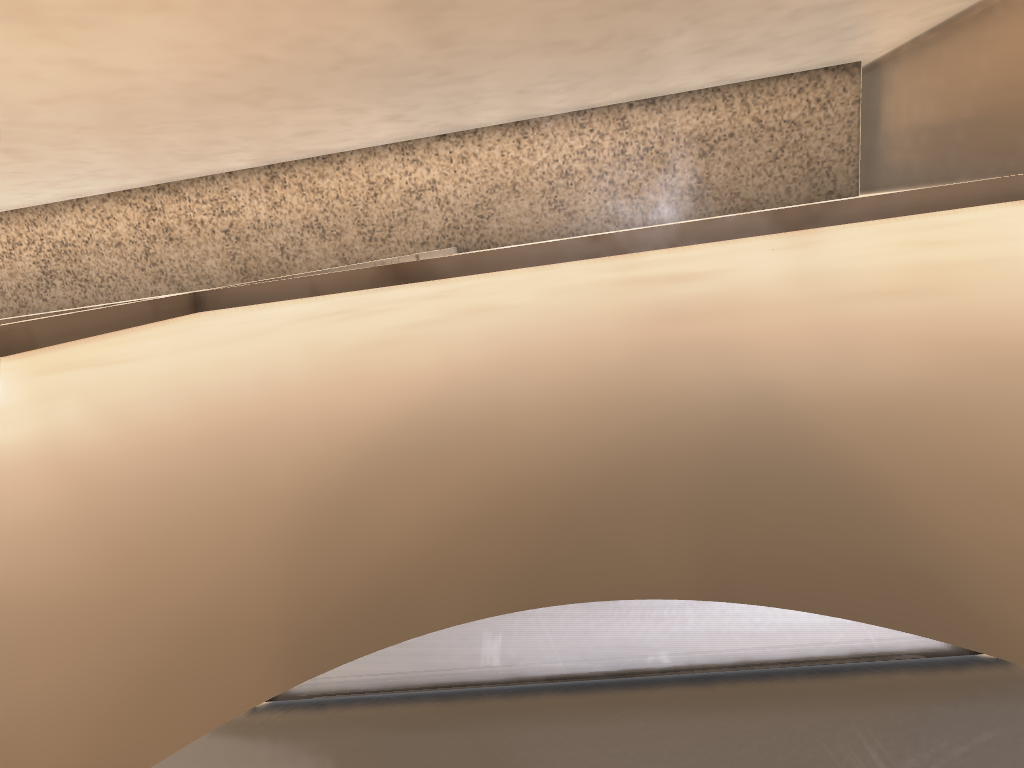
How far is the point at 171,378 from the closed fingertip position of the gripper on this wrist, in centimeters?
9.5

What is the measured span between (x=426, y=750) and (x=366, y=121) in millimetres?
597

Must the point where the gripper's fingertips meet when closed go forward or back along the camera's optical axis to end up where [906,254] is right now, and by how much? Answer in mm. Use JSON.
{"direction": "back", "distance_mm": 62}

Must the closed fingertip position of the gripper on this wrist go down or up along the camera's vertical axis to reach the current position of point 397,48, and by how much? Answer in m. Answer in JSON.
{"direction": "up", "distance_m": 0.205}

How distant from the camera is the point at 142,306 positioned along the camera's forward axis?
7.72 inches

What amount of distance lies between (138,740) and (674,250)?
186mm

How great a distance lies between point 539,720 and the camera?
5.1 centimetres

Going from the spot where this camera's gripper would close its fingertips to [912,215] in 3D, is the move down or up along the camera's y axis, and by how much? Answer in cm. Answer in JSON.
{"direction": "up", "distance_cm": 4.1}

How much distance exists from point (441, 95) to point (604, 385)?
20.74 inches

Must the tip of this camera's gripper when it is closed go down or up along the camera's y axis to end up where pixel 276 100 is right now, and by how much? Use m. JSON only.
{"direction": "up", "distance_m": 0.209}

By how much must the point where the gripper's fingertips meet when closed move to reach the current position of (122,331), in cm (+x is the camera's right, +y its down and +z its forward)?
(-13.0, -0.2, 2.5)

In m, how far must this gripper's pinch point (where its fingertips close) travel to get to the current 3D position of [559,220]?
0.563

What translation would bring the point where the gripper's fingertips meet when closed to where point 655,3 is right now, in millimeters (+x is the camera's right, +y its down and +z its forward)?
(85, -226, 200)

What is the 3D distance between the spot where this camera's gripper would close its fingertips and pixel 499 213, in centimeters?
56.9

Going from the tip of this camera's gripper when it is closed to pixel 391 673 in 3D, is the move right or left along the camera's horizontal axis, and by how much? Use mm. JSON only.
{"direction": "left", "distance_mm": 19}

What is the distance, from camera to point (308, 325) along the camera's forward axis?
0.116m

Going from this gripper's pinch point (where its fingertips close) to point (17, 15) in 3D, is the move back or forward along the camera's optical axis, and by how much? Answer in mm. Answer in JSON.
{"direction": "forward", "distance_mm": 103}

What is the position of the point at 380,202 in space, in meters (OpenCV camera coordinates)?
(-0.165, -0.227, 0.701)

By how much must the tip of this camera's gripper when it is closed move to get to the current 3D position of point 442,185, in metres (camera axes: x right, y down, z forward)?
(-0.092, -0.229, 0.533)

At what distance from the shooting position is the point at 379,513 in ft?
0.089
